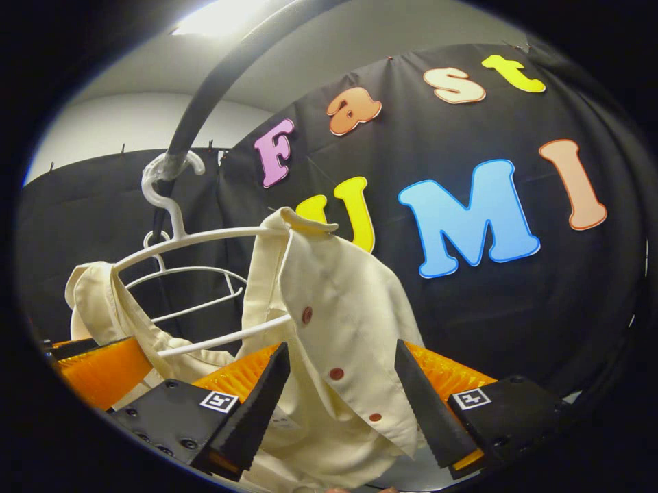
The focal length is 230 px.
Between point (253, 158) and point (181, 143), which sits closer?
point (181, 143)

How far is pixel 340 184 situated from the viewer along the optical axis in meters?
0.730

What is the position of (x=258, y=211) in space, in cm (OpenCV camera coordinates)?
(-34.4, -19.0, 101.1)

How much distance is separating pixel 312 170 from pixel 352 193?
215 mm

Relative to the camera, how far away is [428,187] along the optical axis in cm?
54.7

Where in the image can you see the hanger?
(196, 240)

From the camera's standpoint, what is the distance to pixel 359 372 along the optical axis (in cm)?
19.8

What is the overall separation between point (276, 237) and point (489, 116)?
710 millimetres

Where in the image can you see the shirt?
(340, 308)

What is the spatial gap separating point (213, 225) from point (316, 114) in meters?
0.822

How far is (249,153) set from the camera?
1013 millimetres

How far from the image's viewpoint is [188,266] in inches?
42.01

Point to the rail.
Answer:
[203, 103]

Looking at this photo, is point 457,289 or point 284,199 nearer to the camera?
point 457,289

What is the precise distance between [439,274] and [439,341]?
9.49 inches

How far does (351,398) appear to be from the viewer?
19.0 centimetres

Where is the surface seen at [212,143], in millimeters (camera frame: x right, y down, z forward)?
(-745, -737, 1094)

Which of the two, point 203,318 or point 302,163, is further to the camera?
point 203,318

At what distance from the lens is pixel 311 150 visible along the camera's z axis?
798 millimetres

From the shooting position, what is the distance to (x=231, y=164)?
1061 millimetres
